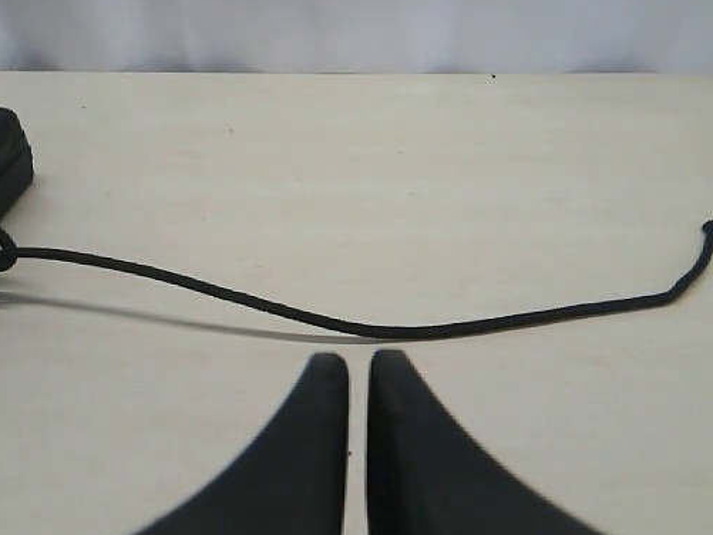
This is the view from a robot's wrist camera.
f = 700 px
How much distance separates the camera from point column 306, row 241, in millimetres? 483 millimetres, roughly.
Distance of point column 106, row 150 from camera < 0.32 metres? no
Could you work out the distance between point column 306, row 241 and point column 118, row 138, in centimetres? Roughly 23 centimetres.
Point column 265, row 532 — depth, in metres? Roughly 0.06 metres.
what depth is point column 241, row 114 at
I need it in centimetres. It's roughly 64 centimetres from the lens.
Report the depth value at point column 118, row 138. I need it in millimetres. Estimated at 598 millimetres.
